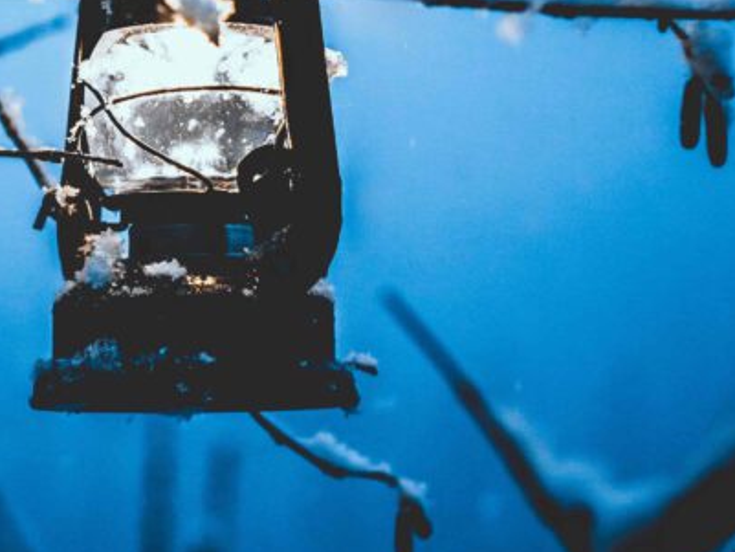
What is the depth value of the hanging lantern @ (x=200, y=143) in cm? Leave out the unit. 51.3
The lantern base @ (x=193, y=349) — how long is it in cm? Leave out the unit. 10.9
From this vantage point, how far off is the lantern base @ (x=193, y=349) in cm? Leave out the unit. 44.1
